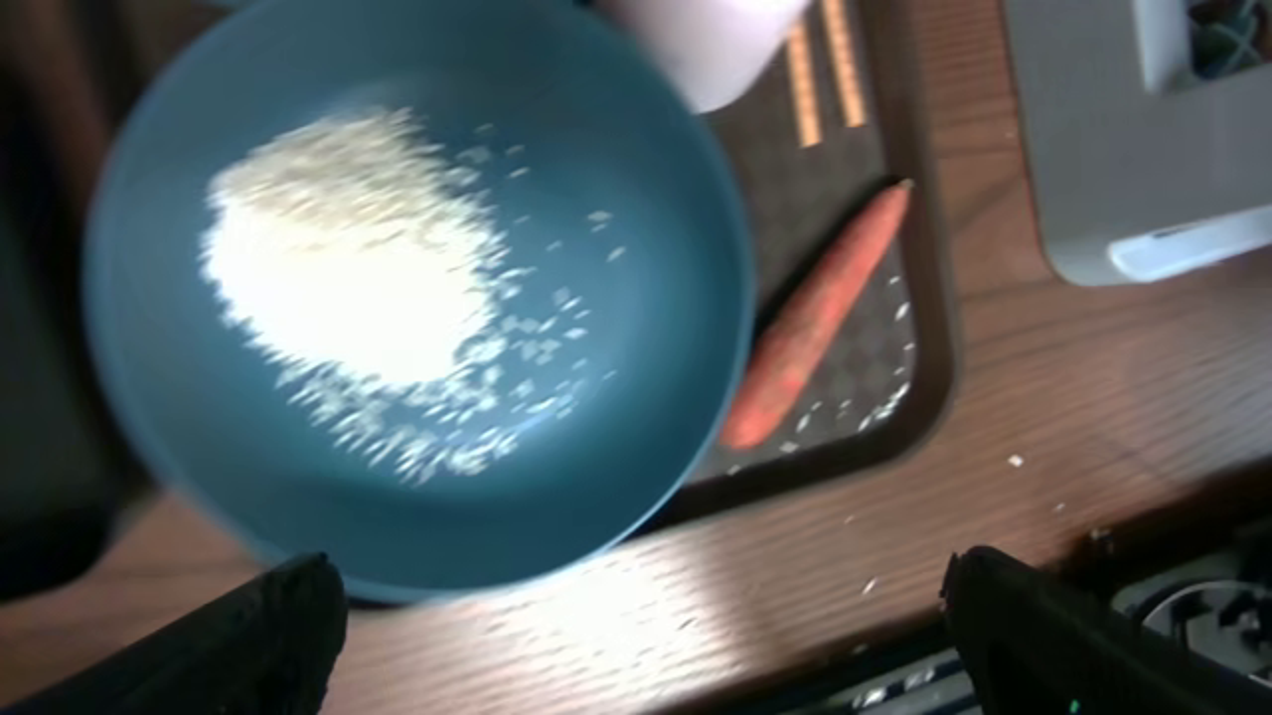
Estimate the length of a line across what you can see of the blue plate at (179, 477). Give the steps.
Actual size ≈ 20.3 cm
Edge pixels: (86, 301), (754, 301)
Size in pixels = 754 - 86 = 668 px
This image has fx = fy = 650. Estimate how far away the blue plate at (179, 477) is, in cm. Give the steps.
Distance from the camera = focal length × actual size / size in pixels = 650 × 20.3 / 668 = 19.8 cm
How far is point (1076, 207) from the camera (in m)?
0.28
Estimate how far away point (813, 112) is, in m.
0.27
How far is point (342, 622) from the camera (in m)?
0.10
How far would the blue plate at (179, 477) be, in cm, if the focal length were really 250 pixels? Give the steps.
Distance from the camera = focal length × actual size / size in pixels = 250 × 20.3 / 668 = 7.6 cm
